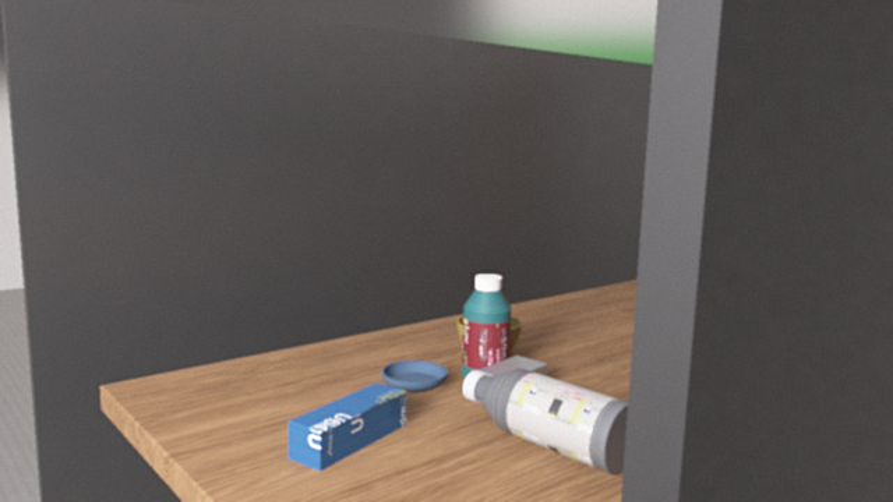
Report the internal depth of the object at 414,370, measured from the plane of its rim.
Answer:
around 12 mm
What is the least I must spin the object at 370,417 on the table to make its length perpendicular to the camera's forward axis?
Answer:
around 56°
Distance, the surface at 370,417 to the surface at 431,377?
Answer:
around 182 mm
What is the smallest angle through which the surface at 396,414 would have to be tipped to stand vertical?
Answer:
around 0°
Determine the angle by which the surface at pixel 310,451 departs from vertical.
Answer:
around 0°
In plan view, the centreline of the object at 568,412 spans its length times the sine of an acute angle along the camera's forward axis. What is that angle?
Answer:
around 45°
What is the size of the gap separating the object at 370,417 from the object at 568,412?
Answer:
around 60 mm
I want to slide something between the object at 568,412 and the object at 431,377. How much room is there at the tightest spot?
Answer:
around 64 mm
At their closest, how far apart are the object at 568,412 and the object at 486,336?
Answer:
around 79 mm
